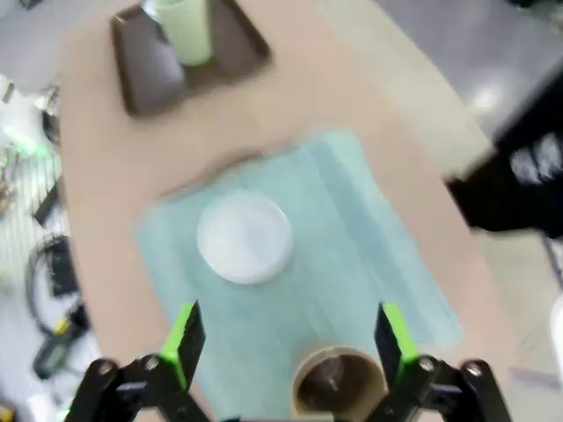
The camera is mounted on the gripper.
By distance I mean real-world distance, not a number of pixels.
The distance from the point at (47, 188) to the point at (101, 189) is 31 cm.
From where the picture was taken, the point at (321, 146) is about 46 cm away.
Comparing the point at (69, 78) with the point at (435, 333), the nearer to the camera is the point at (435, 333).
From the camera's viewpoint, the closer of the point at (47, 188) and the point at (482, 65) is the point at (47, 188).
